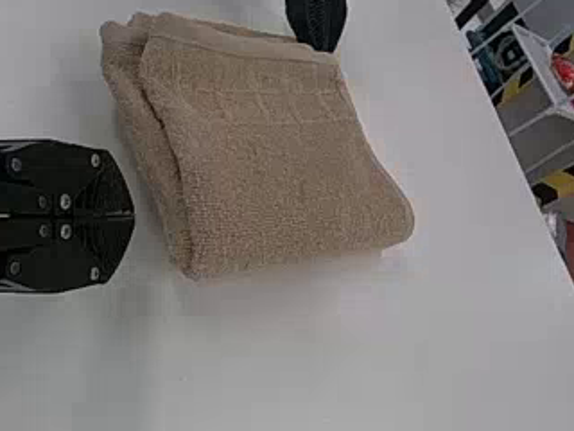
Is the towel near (273, 162) out past 0.34 meters from the camera? no
Is pixel (113, 246) out past 0.4 meters from the camera? no
Is pixel (544, 237) out past 0.3 meters from the camera? yes
Is pixel (291, 182) out past 0.12 meters from the camera? yes
Is pixel (67, 60) out past 0.19 meters from the camera? yes
Is pixel (208, 76) out past 0.15 meters from the camera? yes
